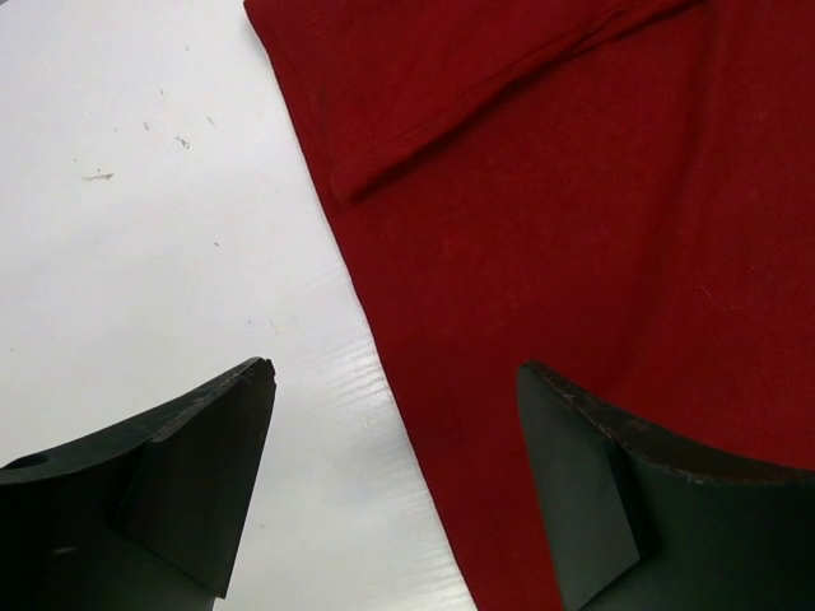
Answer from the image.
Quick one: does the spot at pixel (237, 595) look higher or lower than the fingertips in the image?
In the image, the spot at pixel (237, 595) appears lower than the fingertips.
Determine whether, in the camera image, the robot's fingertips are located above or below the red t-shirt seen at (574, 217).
The robot's fingertips appear below the red t-shirt seen at (574, 217) in the camera image.
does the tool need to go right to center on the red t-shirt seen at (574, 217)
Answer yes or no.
Yes.
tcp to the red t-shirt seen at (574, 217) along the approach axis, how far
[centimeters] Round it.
Something like 9 cm.
